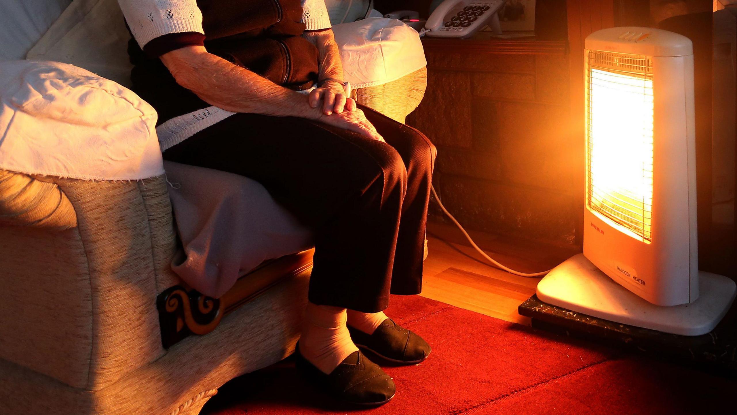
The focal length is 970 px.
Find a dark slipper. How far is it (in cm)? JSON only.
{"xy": [351, 379], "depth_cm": 185.2}
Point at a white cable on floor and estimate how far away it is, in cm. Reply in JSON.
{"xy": [477, 247], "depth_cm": 252.0}
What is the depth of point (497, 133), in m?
2.622
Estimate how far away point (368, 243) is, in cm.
175.3
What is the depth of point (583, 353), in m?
2.000
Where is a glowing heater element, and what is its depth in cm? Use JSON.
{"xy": [620, 142], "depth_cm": 197.3}
